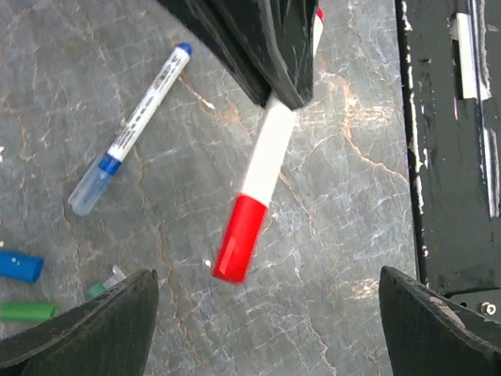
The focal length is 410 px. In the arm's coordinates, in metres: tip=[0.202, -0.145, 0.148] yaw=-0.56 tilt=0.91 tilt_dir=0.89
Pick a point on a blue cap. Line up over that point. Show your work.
Blue cap: at (9, 264)
Going straight down, the gripper lands at: (238, 258)
Error right in the image ≈ -0.142 m
Error up in the image ≈ -0.002 m
Image right, in the arm's axes = (cos(yaw), sin(yaw)) = (cos(-0.56), sin(-0.56)) = (0.847, -0.531)
Image up, in the arm's axes = (-sin(yaw), cos(yaw)) = (0.531, 0.847)
Move = error right × image right + error up × image up = -0.142 × (0.847, -0.531) + (-0.002) × (0.531, 0.847) = (-0.121, 0.074) m
Target = tip + move = (0.202, -0.145) + (-0.121, 0.074) = (0.081, -0.071) m
Distance to move = √((-0.121)² + 0.074²) = 0.142 m
Already lined up (within 0.02 m)? 0.142 ≥ 0.02, so no
